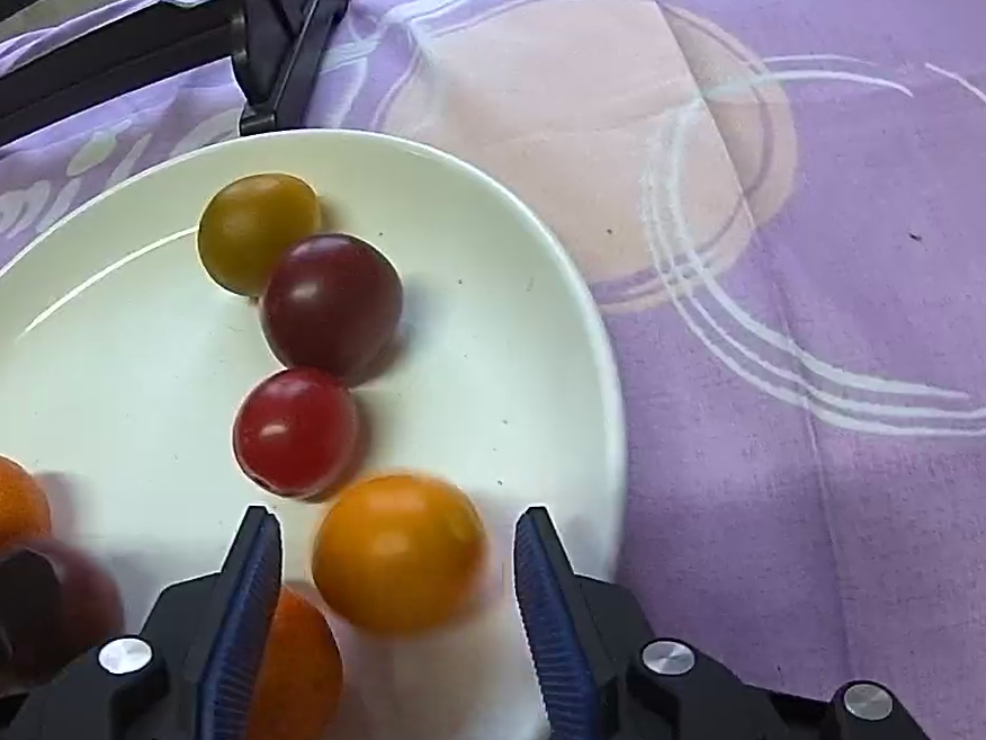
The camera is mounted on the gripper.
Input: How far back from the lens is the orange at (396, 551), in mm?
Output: 122
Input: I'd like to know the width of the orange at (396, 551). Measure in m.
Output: 0.033
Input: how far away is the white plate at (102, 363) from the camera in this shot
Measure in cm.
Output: 23.5
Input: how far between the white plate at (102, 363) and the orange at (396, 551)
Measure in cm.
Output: 15.9
